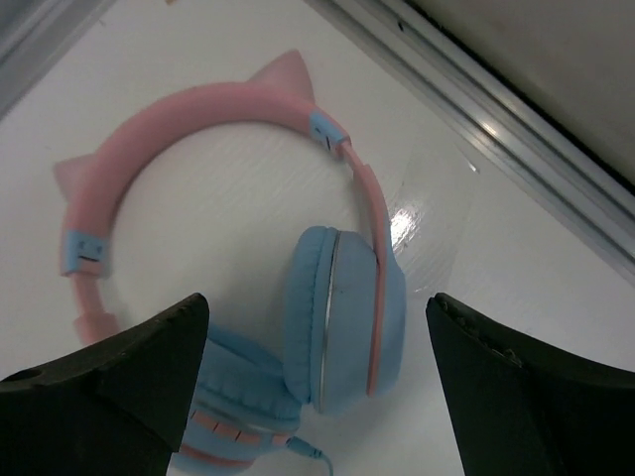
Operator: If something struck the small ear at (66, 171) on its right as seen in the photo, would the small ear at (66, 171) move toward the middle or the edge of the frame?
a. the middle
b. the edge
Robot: b
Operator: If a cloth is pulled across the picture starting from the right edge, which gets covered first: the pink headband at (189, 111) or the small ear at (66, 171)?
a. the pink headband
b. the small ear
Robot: a
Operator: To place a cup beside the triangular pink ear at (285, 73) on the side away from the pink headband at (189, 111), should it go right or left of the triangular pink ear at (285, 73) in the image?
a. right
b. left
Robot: a
